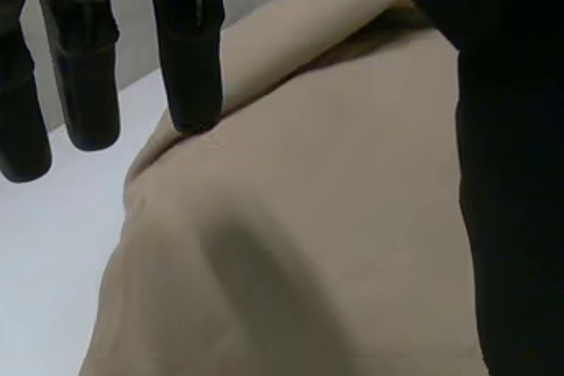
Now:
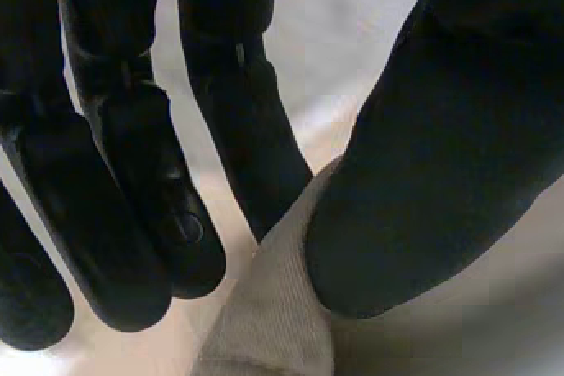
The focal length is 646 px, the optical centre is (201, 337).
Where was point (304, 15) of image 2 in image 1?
out of view
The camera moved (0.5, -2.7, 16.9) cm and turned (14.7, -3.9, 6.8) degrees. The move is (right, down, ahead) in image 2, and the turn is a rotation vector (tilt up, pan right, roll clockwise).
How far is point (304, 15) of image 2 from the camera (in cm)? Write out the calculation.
In image 1: out of view, so can't triangulate
Depth by eye ≈ 64.5 cm
